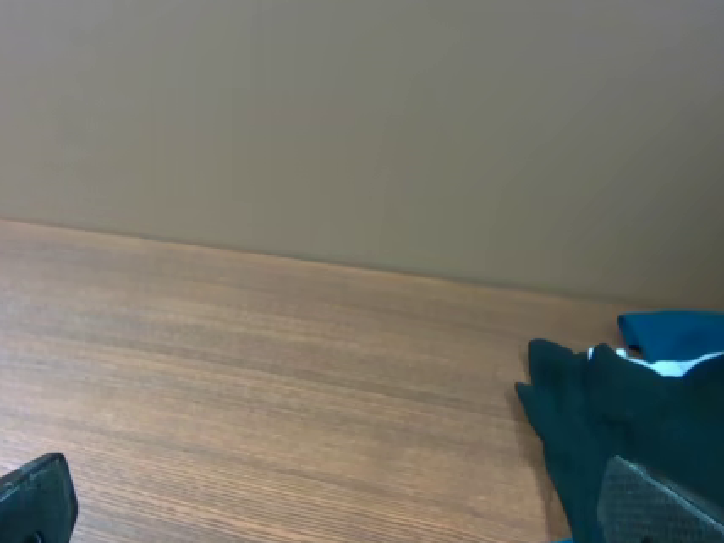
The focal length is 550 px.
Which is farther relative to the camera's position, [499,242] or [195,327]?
[499,242]

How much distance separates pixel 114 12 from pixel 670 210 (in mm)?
597

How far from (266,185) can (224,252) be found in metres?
0.10

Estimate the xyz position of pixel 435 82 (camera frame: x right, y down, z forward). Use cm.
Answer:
(7.1, -18.3, 53.5)

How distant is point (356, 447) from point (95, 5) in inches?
20.24

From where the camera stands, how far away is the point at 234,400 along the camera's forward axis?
1.323 feet

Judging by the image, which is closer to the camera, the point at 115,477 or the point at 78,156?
the point at 115,477

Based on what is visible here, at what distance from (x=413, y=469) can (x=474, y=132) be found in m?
0.34

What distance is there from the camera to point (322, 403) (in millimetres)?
409

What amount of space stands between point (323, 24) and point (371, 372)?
13.17 inches

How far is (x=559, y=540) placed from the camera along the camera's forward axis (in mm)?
312

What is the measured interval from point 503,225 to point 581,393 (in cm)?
21.5

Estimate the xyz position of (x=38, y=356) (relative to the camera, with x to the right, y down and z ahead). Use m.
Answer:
(-0.262, 0.069, 0.435)

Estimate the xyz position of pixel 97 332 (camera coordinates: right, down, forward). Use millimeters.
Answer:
(-232, 53, 473)

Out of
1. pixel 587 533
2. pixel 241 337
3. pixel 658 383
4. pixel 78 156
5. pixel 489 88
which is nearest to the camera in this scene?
pixel 587 533

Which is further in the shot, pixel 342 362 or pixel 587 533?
pixel 342 362

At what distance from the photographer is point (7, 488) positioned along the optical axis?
7.5 centimetres

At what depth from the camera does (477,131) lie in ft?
1.80

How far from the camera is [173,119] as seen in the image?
599 mm

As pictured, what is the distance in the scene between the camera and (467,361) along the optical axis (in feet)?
1.56

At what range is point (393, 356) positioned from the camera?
1.558 ft

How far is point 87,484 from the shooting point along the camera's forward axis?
0.32 metres

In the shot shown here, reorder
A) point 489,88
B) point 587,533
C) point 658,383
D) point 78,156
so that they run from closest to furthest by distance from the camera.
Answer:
1. point 587,533
2. point 658,383
3. point 489,88
4. point 78,156
